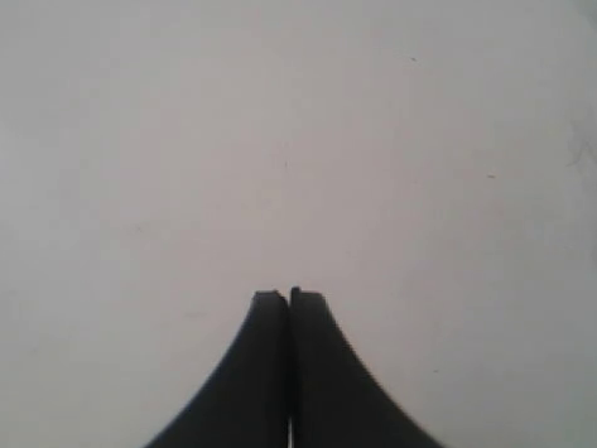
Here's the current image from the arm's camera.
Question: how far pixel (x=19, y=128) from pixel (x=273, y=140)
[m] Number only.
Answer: 0.174

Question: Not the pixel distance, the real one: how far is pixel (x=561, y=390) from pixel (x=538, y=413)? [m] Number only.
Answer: 0.013

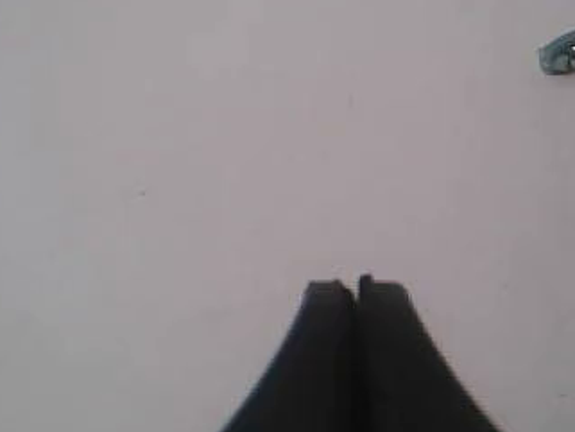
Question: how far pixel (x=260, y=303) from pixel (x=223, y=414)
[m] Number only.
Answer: 0.037

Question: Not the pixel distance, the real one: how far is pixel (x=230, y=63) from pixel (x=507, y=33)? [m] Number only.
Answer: 0.115

